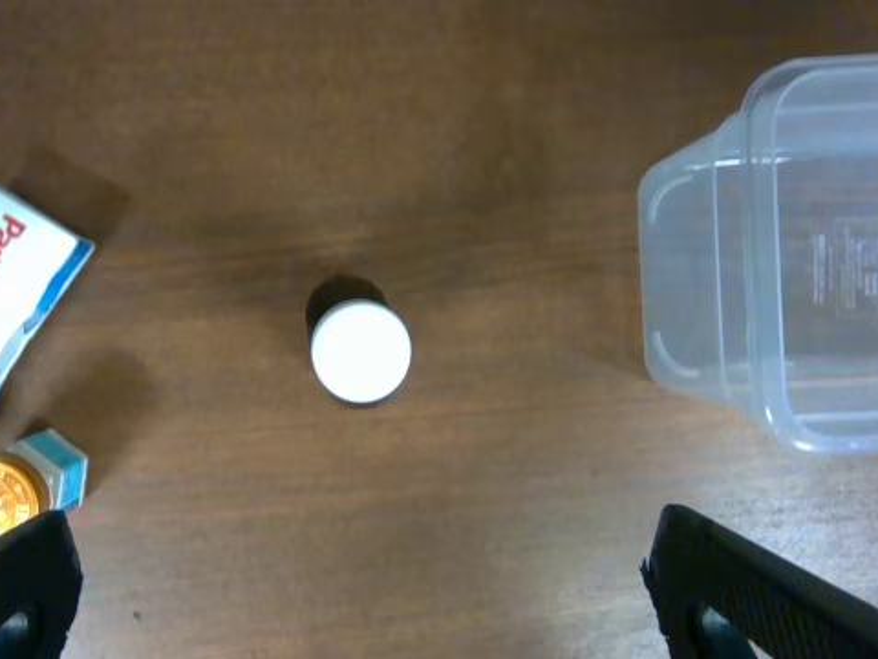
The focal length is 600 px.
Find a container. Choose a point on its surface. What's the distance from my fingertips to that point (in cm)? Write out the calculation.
Where the fingertips would meet: pixel (364, 541), depth ~ 9.5 cm
Container: pixel (796, 209), depth ~ 30.0 cm
Ahead = object depth - fingertip depth = 30.0 - 9.5 = 20.5 cm
Right of the fingertips ~ 21.8 cm
Down from the fingertips ~ -9.6 cm
Straight-line distance = sqrt(ahead**2 + right**2 + down**2) = sqrt(20.5**2 + 21.8**2 + (-9.6)**2) = 31.4 cm
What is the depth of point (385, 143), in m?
0.288
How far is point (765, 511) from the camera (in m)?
0.302
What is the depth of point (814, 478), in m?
0.304
